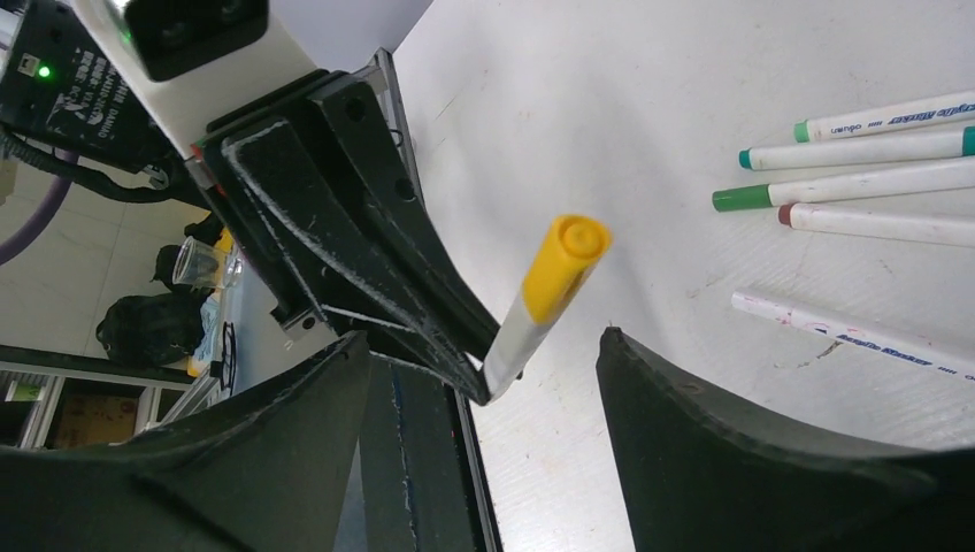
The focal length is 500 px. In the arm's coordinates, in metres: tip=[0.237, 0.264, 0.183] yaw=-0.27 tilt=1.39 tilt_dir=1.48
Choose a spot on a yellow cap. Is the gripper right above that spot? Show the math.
Yellow cap: pixel (577, 242)
Spot straight below the gripper: (495, 343)
Offset right in the picture ≈ 0.054 m
Offset up in the picture ≈ 0.001 m
Picture right, in the arm's axes = (cos(yaw), sin(yaw)) = (cos(-0.27), sin(-0.27)) = (0.964, -0.267)
Picture up, in the arm's axes = (-sin(yaw), cos(yaw)) = (0.267, 0.964)
Move = offset right × picture right + offset up × picture up = 0.054 × (0.964, -0.267) + 0.001 × (0.267, 0.964) = (0.052, -0.013) m
New position = tip + move = (0.237, 0.264) + (0.052, -0.013) = (0.289, 0.251) m
Distance to move = √(0.052² + (-0.013)²) = 0.054 m
Lined up (within 0.02 m)? 0.054 ≥ 0.02, so no
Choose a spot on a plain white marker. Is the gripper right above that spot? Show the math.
Plain white marker: pixel (929, 229)
Spot straight below the gripper: (495, 343)
Offset right in the picture ≈ 0.108 m
Offset up in the picture ≈ 0.060 m
Picture right, in the arm's axes = (cos(yaw), sin(yaw)) = (cos(-0.27), sin(-0.27)) = (0.964, -0.267)
Picture up, in the arm's axes = (-sin(yaw), cos(yaw)) = (0.267, 0.964)
Move = offset right × picture right + offset up × picture up = 0.108 × (0.964, -0.267) + 0.060 × (0.267, 0.964) = (0.120, 0.029) m
New position = tip + move = (0.237, 0.264) + (0.120, 0.029) = (0.357, 0.293) m
Distance to move = √(0.120² + 0.029²) = 0.123 m
Lined up (within 0.02 m)? 0.123 ≥ 0.02, so no
